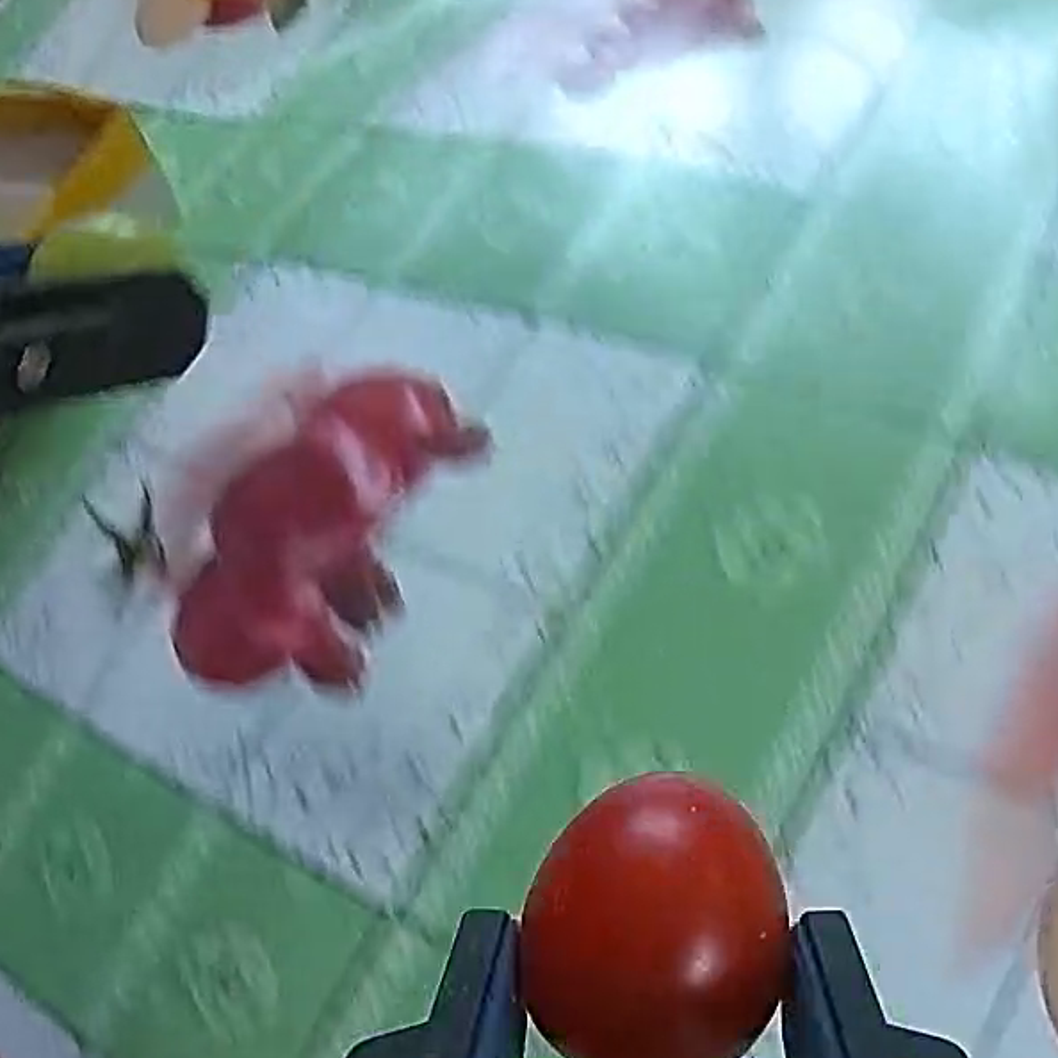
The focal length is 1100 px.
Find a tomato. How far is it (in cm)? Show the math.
Pixel: (658, 918)
Opposite edges: (522, 929), (788, 929)
Size in the image = 788 - 522 = 266 px
Actual size ≈ 2.8 cm
Distance = focal length · actual size / size in the image = 1100 · 2.8 / 266 = 11.6 cm
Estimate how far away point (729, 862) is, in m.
0.113
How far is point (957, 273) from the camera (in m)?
0.240
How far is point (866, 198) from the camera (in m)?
0.254
